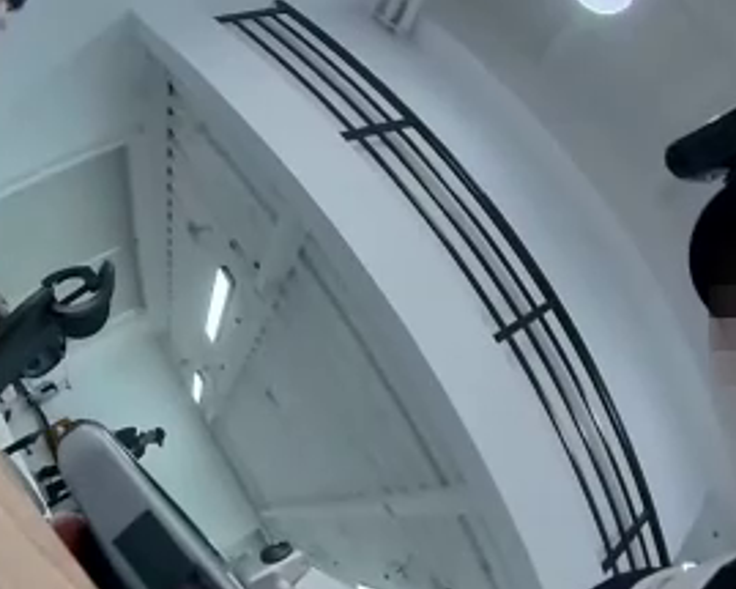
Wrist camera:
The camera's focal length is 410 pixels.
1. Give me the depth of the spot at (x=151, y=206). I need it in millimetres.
Its depth is about 3843 millimetres.
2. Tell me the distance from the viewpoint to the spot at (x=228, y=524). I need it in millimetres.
3475 millimetres, roughly.
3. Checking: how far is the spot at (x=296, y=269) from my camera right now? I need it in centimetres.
290.4 centimetres.
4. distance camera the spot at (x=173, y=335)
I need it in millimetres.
Close to 3925 millimetres.
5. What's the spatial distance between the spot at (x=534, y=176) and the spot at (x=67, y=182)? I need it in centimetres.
~363.4 centimetres
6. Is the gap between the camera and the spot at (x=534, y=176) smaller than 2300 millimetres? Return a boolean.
False
